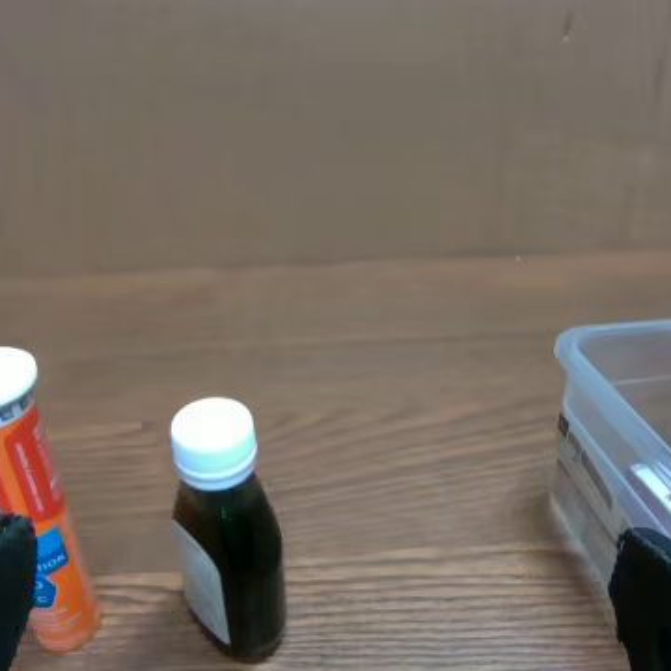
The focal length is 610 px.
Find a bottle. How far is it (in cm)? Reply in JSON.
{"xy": [222, 515], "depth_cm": 21.8}
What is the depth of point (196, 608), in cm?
25.7
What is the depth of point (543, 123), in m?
0.575
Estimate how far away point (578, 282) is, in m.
0.570
